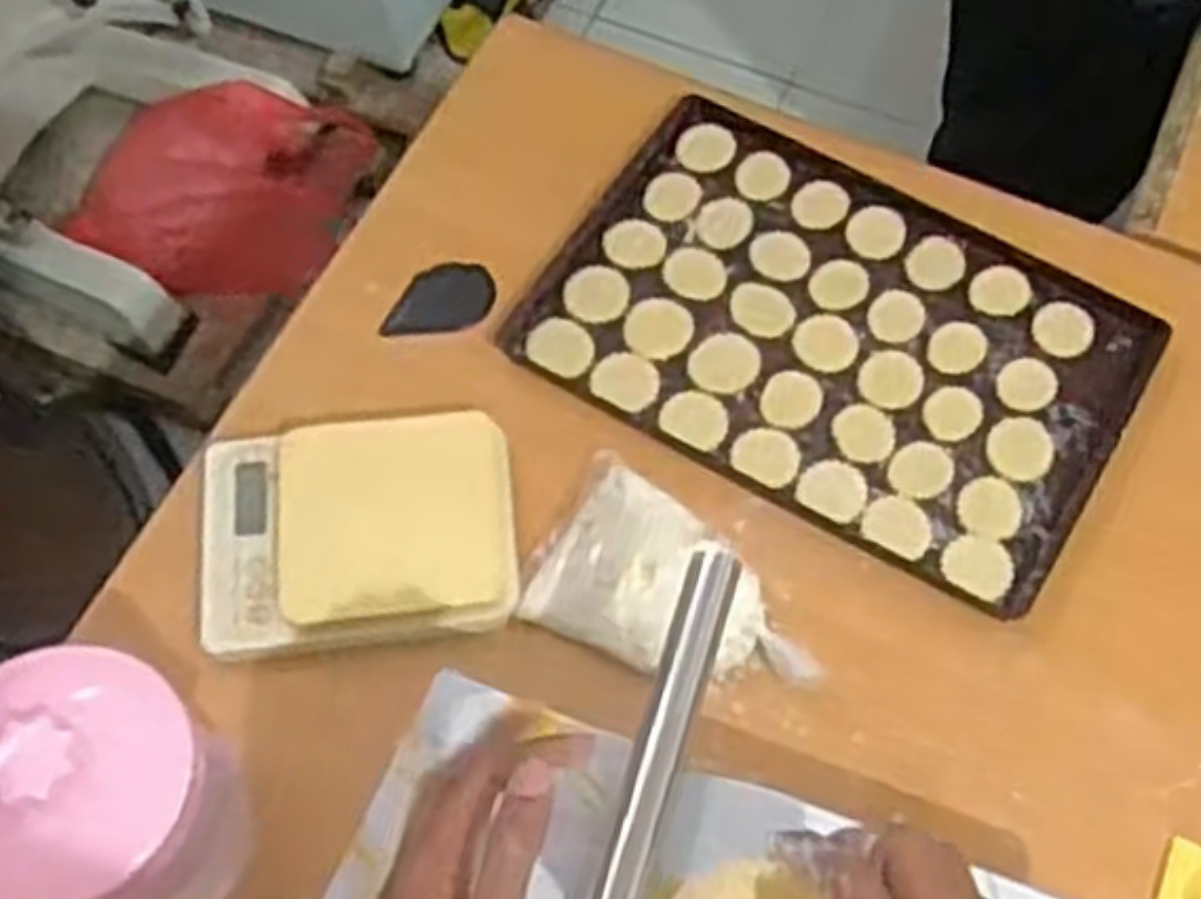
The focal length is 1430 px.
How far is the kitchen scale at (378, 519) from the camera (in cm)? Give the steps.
Endpoints: (200, 533), (516, 533)
True size ≈ 18.4 cm
Size in the image = 516 − 200 = 316 px
Depth = focal length × true size / size in the image = 1430 × 18.4 / 316 = 83.3 cm
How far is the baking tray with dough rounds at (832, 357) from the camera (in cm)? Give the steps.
Endpoints: (582, 217), (1098, 484)
True size ≈ 37.0 cm
Size in the image = √((1098 − 582)² + (484 − 217)²) = 581 px
Depth = focal length × true size / size in the image = 1430 × 37.0 / 581 = 91.1 cm
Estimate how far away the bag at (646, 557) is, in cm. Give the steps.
Endpoints: (563, 520), (818, 680)
True size ≈ 17.4 cm
Size in the image = √((818 − 563)² + (680 − 520)²) = 301 px
Depth = focal length × true size / size in the image = 1430 × 17.4 / 301 = 82.7 cm
